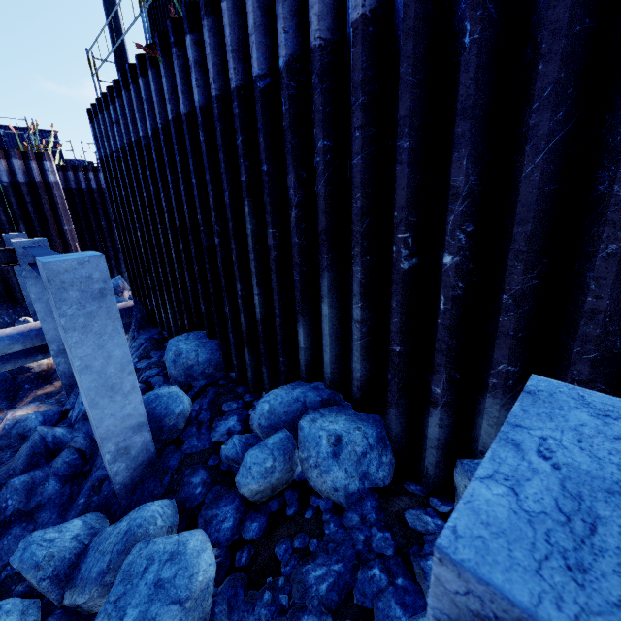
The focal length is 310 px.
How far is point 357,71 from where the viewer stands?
2844 millimetres

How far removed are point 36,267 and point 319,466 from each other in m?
7.01

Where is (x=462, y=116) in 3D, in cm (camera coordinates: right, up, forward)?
(116, 147, 236)

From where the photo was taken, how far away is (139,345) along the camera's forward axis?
8617 mm

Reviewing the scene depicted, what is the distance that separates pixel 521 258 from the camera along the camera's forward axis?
234 centimetres

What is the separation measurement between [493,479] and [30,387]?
44.0ft

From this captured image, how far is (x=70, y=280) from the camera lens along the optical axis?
3.62 m

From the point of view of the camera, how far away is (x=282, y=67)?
3426 mm

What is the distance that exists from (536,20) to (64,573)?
6.83m

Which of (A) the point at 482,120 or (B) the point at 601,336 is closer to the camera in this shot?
(B) the point at 601,336

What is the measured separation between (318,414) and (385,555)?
158cm

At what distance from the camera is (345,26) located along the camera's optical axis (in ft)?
9.70

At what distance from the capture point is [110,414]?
13.8ft

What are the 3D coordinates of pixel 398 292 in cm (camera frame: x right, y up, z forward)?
(89, 18, 315)

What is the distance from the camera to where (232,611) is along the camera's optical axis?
2941mm

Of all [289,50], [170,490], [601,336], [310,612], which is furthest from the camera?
[170,490]

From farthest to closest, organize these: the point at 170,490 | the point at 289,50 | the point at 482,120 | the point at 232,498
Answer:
the point at 170,490 > the point at 232,498 > the point at 289,50 > the point at 482,120

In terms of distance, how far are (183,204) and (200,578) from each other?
5.60 metres

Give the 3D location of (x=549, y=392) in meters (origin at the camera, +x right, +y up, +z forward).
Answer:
(0.59, -0.20, 0.76)

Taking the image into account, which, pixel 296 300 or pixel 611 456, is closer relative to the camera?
pixel 611 456

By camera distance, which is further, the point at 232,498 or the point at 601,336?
the point at 232,498

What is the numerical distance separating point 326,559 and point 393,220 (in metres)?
3.28

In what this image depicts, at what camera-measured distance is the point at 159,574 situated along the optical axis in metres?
2.78
